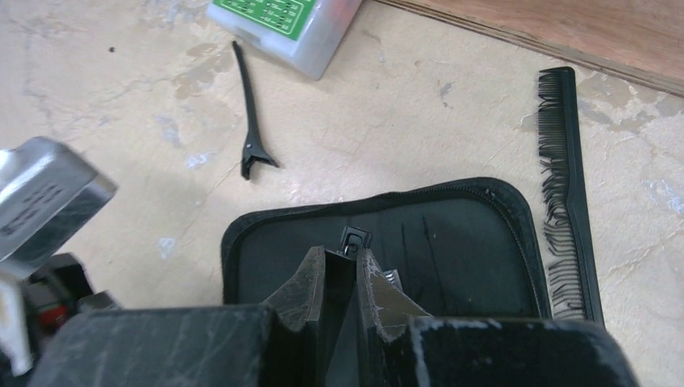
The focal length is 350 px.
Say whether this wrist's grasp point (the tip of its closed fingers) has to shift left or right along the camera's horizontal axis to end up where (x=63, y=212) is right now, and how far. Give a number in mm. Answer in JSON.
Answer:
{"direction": "left", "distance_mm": 95}

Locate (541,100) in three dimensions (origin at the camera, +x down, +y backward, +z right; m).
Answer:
(-0.061, -0.217, 0.121)

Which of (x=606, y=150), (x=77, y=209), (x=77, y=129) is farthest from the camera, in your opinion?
(x=77, y=129)

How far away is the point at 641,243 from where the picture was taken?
0.627ft

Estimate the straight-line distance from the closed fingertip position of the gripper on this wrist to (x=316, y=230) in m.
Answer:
0.09

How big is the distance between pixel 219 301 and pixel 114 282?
0.312ft

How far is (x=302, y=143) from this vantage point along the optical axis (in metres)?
0.25

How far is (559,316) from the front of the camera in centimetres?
19.4

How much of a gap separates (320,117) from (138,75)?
0.585ft

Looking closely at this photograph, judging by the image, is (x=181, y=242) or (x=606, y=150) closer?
(x=606, y=150)

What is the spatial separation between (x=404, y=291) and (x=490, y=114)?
0.409 ft

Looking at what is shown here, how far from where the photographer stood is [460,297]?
0.666ft

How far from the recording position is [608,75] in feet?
0.69

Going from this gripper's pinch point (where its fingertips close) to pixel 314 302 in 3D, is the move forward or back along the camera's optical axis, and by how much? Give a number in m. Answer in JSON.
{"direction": "back", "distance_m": 0.062}

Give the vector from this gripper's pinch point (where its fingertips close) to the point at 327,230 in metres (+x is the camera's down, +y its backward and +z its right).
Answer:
(-0.005, -0.086, -0.012)

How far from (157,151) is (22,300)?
0.17 metres

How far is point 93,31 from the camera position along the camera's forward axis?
327 mm

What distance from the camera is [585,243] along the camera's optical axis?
19.6 cm

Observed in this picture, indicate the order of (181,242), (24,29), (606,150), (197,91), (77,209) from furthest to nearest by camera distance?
(24,29), (197,91), (181,242), (606,150), (77,209)

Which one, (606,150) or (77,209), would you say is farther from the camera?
(606,150)

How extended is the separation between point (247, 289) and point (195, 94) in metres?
0.16

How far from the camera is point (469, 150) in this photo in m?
0.22

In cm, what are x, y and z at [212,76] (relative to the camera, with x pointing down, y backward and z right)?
(-9.9, -28.3, -11.1)

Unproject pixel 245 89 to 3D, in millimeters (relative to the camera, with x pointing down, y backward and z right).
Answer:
(-83, -264, -78)

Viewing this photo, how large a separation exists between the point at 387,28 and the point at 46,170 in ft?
0.72

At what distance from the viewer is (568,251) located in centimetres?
19.8
